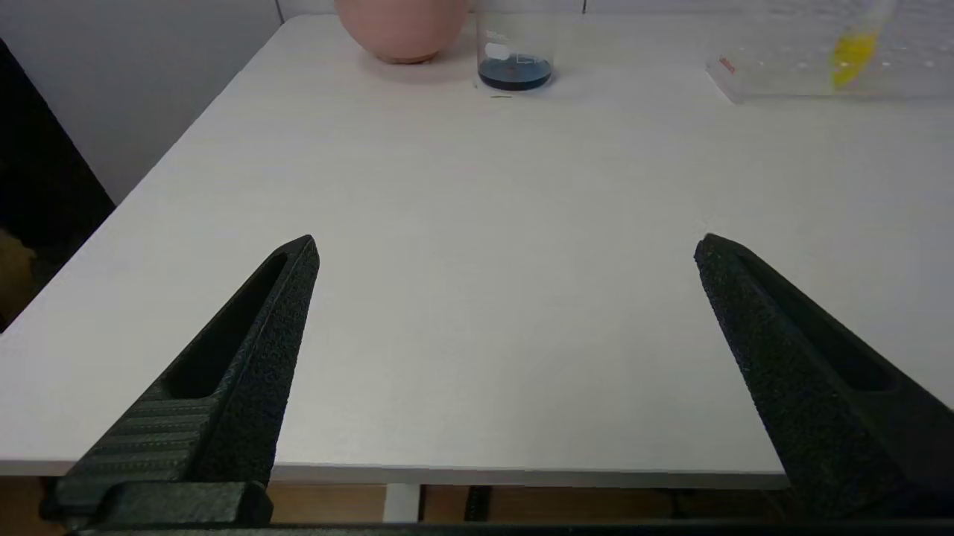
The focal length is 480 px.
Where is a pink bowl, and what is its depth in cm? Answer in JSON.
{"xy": [402, 28], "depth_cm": 45.6}
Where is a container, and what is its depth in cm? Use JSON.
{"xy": [518, 24], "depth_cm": 41.7}
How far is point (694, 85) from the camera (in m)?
0.45
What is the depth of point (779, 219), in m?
0.32
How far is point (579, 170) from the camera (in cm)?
36.3
